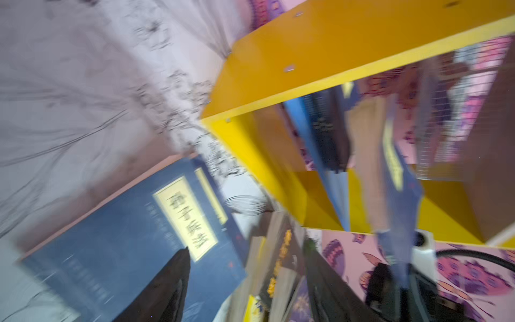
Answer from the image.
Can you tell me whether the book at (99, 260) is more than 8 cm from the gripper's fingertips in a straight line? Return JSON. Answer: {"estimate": true}
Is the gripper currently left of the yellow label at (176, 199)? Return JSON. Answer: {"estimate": false}
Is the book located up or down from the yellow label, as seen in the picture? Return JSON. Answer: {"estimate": "down"}
